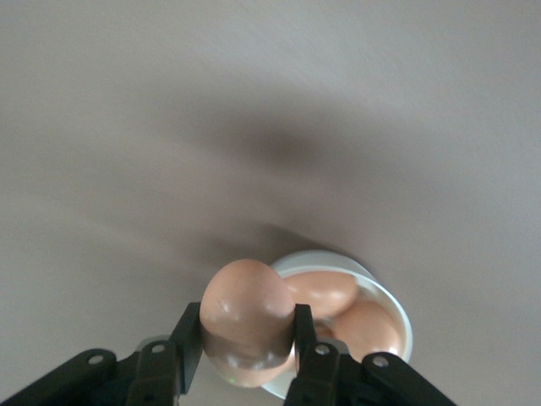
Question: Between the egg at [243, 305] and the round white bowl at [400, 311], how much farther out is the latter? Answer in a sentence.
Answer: The extra depth of the round white bowl at [400, 311] over the egg at [243, 305] is 8.2 cm.

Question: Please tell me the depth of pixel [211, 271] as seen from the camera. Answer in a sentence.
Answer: Pixel [211, 271] has a depth from the camera of 26.0 cm.

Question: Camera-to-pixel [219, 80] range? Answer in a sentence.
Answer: The picture puts pixel [219, 80] at a depth of 21.4 cm.

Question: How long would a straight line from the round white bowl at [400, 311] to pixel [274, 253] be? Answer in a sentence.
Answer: A straight line from the round white bowl at [400, 311] to pixel [274, 253] would be 9.6 cm long.

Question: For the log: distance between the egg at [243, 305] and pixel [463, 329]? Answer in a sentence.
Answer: As the crow flies, the egg at [243, 305] to pixel [463, 329] is 21.1 cm.

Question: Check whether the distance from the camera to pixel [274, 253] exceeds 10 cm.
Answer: yes

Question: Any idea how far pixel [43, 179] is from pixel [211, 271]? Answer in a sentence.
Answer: A string stretched from pixel [43, 179] to pixel [211, 271] would measure 14.7 cm.

